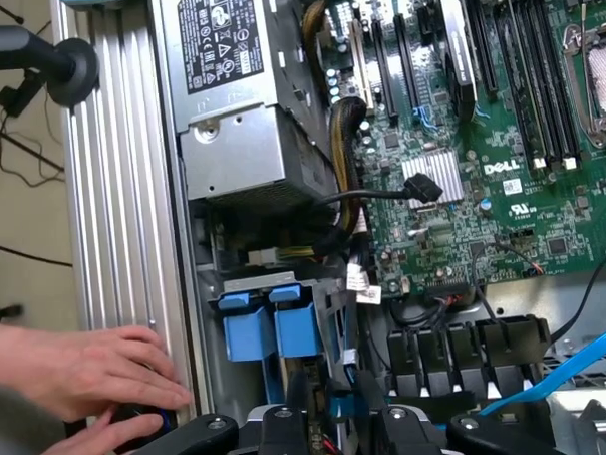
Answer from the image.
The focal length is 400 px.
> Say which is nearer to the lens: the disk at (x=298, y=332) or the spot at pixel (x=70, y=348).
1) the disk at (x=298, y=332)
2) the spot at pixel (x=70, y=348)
1
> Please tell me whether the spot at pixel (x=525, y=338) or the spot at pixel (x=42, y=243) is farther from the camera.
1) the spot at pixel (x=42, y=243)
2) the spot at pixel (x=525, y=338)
1
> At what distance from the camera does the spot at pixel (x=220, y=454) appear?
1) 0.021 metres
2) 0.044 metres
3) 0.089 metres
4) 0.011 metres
3
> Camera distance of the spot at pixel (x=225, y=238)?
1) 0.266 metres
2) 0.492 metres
1
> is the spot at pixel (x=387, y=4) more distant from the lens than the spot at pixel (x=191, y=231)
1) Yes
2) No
1
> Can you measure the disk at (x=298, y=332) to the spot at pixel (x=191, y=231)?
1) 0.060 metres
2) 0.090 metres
2
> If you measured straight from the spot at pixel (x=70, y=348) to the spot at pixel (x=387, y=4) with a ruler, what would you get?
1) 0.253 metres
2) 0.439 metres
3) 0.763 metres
2
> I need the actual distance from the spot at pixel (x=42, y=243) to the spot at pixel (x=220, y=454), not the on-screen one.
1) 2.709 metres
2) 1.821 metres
2
